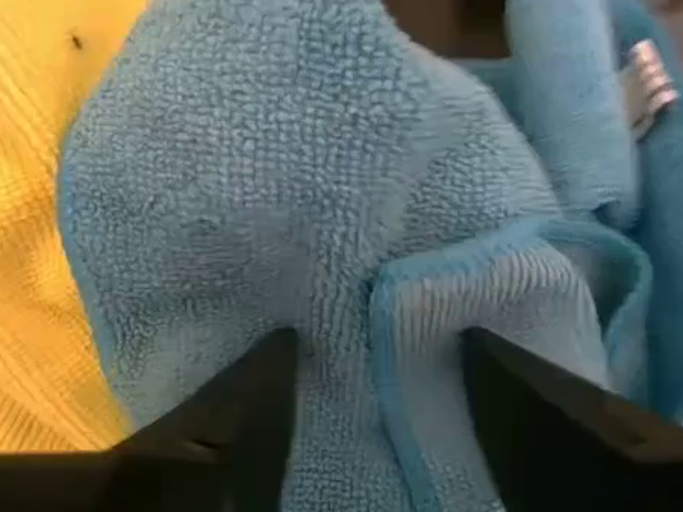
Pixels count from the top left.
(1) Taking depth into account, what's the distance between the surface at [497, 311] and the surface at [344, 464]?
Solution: 4.6 centimeters.
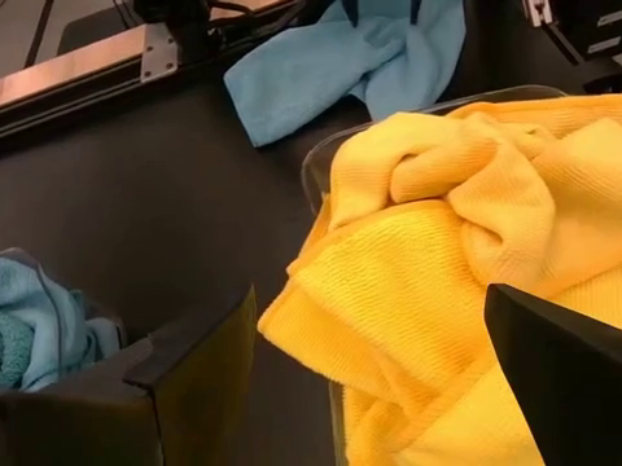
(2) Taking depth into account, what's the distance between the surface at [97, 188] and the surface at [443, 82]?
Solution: 38.9 centimeters.
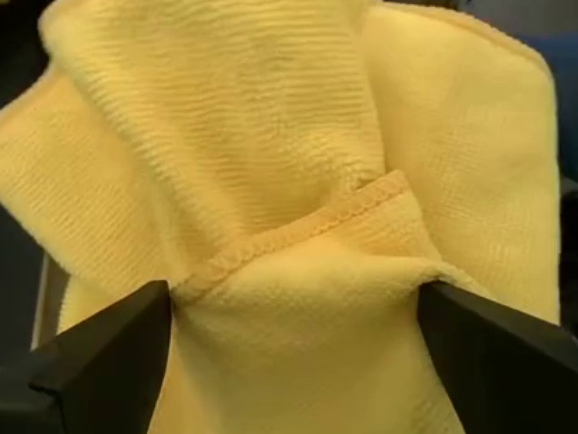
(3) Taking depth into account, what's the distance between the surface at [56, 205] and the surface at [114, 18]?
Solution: 4.9 centimeters.
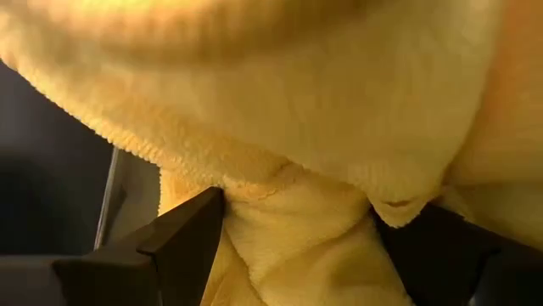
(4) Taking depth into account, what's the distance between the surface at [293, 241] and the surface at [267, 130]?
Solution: 4.0 centimeters.
